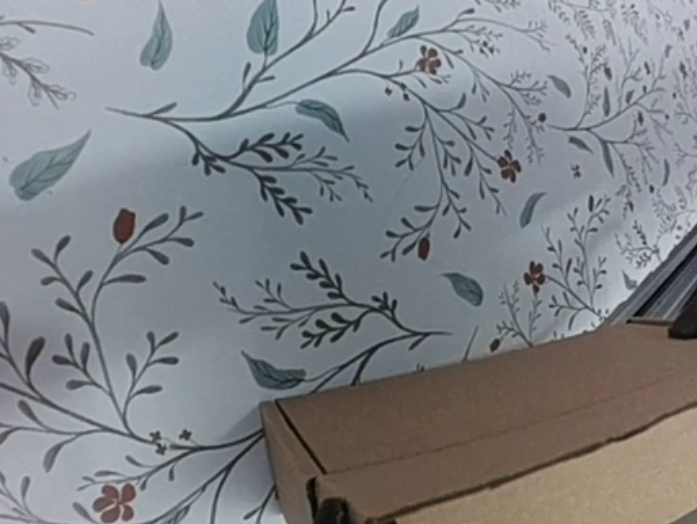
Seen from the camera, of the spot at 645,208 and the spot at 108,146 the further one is the spot at 645,208.
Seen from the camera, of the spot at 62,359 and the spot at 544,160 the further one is the spot at 544,160.
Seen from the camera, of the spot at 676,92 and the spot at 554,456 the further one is the spot at 676,92.
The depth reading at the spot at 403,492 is 10.0 cm.
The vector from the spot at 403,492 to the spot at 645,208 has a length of 37.1 cm.
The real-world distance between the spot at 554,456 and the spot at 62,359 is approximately 14.7 cm.
